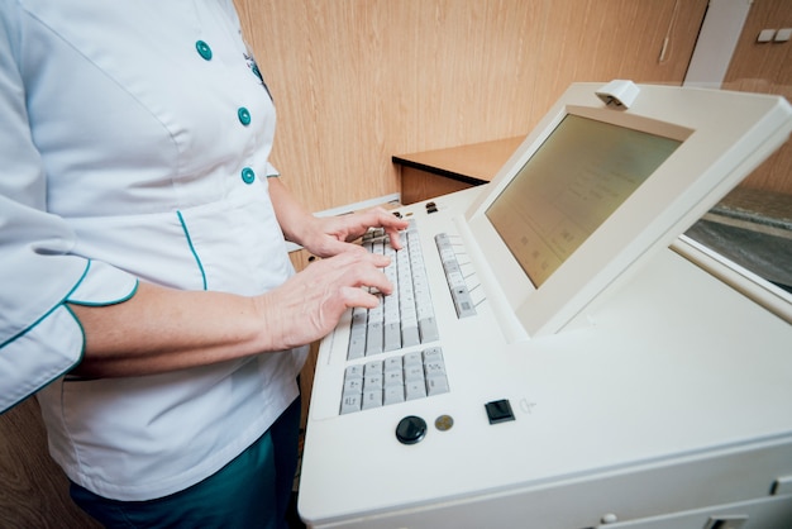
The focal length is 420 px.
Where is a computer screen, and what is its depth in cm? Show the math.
Position in the image: (572, 189)
Opposite edges: (509, 247), (640, 130)
Apparent size = sqrt((640 - 509)^2 + (247 - 130)^2) = 176 px
Actual size ≈ 25.9 cm
Depth = focal length * actual size / apparent size = 420 * 25.9 / 176 = 61.8 cm
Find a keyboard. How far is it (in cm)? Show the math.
Position in the image: (394, 333)
Opposite edges: (386, 404), (411, 222)
Apparent size = sqrt((411 - 386)^2 + (404 - 222)^2) = 184 px
Actual size ≈ 25.5 cm
Depth = focal length * actual size / apparent size = 420 * 25.5 / 184 = 58.2 cm
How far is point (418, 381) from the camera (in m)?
0.511
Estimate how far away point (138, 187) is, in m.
0.519
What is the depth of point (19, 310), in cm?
41.1
